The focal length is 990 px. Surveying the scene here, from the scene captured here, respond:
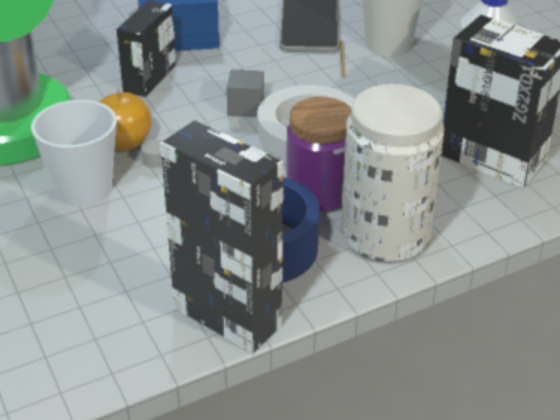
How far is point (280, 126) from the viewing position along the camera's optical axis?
1046 mm

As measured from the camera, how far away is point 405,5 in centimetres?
115.1

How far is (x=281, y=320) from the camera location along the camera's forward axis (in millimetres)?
852

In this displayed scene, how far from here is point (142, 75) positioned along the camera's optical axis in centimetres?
111.1

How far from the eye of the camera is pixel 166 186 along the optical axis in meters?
0.786

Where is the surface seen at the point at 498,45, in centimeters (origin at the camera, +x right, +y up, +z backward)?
(21.3, 16.0, -94.2)

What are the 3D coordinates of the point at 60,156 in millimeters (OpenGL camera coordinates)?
(-203, 51, -932)

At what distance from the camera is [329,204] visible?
96.3 cm

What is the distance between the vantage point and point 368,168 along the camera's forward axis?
85.3 cm

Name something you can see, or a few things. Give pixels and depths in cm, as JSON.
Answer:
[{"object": "phone", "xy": [309, 21], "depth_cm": 125.4}, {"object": "cup", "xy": [81, 163], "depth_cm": 94.0}, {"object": "box", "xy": [147, 48], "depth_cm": 110.1}]

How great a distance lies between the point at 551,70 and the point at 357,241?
251mm

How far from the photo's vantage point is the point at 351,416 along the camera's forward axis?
1.660 metres
